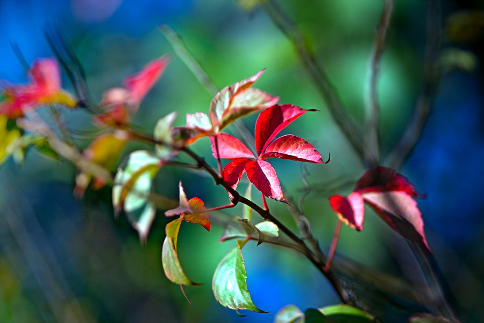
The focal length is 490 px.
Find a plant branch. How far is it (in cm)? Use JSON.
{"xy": [277, 223], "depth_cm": 28.1}
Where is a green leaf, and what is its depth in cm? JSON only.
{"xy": [136, 190], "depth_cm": 37.1}
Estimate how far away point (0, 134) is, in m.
0.371
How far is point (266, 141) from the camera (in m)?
0.278
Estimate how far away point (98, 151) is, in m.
0.381
